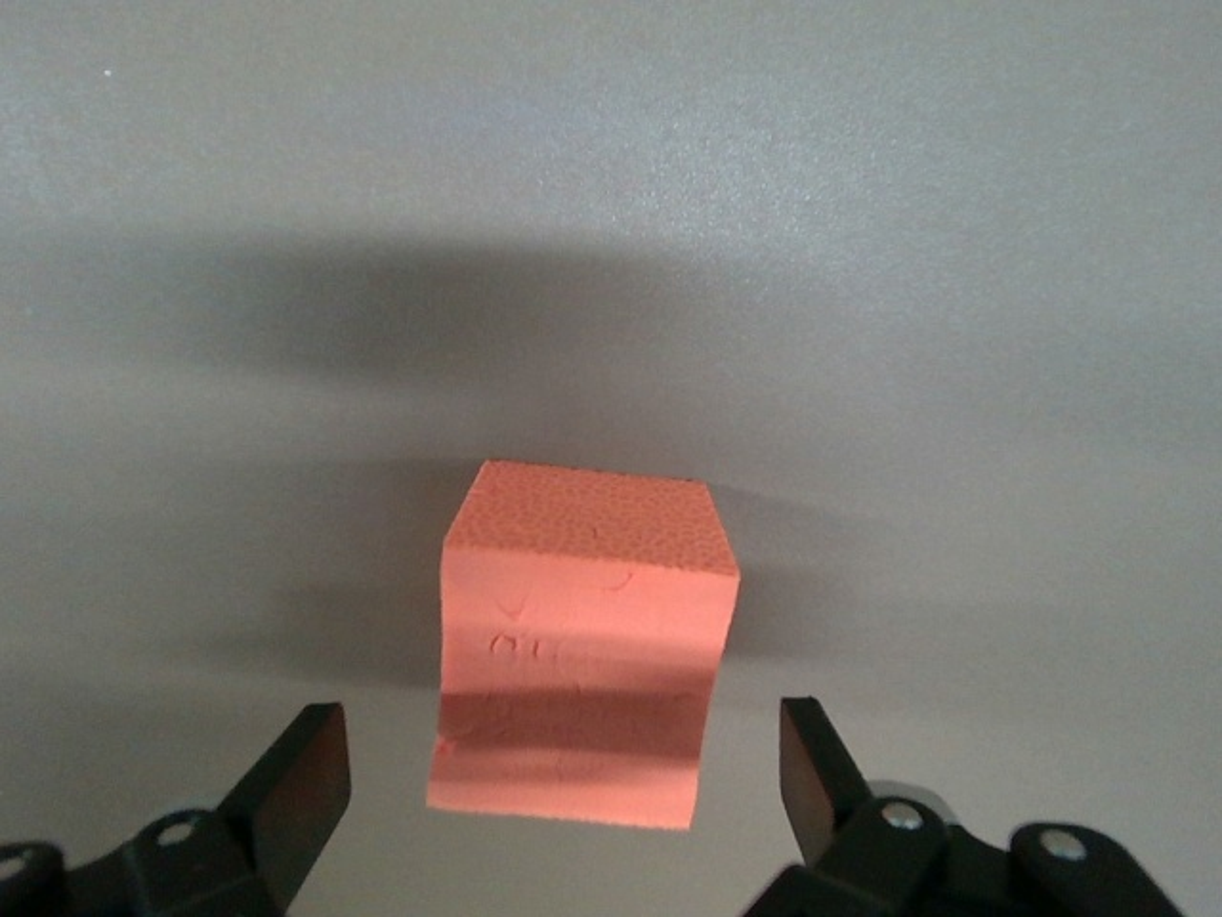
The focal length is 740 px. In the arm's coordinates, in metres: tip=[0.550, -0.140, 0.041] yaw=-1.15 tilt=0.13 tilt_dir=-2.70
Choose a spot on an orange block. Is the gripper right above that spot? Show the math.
Orange block: pixel (592, 581)
Going straight down, the gripper lands at: (567, 730)
Offset right in the picture ≈ 0.006 m
Offset up in the picture ≈ 0.040 m
Picture right, in the arm's axes = (cos(yaw), sin(yaw)) = (cos(-1.15), sin(-1.15)) = (0.408, -0.913)
Picture up, in the arm's axes = (-sin(yaw), cos(yaw)) = (0.913, 0.408)
Move = offset right * picture right + offset up * picture up = 0.006 * (0.408, -0.913) + 0.040 * (0.913, 0.408) = (0.039, 0.011) m
New position = tip + move = (0.550, -0.140) + (0.039, 0.011) = (0.589, -0.129) m
Distance to move = sqrt(0.039^2 + 0.011^2) = 0.041 m
Lined up (within 0.02 m)? 0.041 >= 0.02, so no
